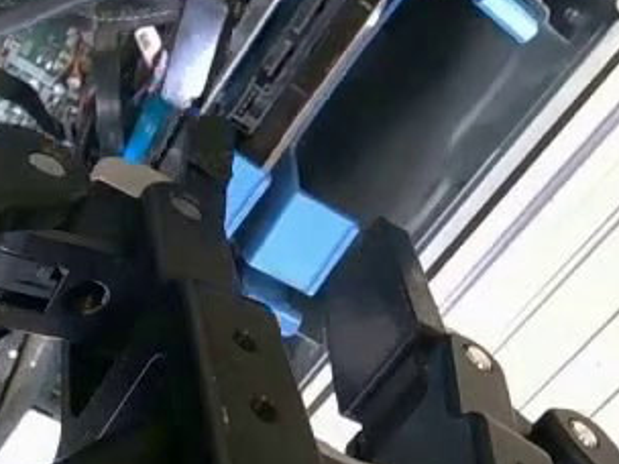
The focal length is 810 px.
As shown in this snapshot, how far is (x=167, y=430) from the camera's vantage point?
82mm

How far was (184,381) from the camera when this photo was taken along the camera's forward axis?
84 millimetres

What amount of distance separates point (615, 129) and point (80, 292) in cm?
33.7

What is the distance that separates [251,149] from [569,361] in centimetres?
29.7

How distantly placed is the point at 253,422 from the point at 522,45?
18.8 centimetres

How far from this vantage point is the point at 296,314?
232mm

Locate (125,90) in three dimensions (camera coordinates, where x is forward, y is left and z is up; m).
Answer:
(0.270, 0.062, 0.048)

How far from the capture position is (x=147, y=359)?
0.314 ft

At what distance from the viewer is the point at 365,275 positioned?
15.2 cm

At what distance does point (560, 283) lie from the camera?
0.427 metres

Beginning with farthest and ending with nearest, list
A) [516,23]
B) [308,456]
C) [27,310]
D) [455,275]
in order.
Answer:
1. [455,275]
2. [516,23]
3. [27,310]
4. [308,456]

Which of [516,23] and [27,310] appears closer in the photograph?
[27,310]

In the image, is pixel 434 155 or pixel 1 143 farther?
pixel 434 155

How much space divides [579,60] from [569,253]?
0.233 meters

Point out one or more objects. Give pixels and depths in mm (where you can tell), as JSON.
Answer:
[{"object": "disk", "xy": [308, 43], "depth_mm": 206}, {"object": "blue wire", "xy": [151, 131]}]

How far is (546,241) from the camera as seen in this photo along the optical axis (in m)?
0.414

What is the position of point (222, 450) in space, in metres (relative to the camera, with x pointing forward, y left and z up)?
(0.073, 0.008, -0.020)

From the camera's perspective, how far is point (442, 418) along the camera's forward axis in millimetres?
110
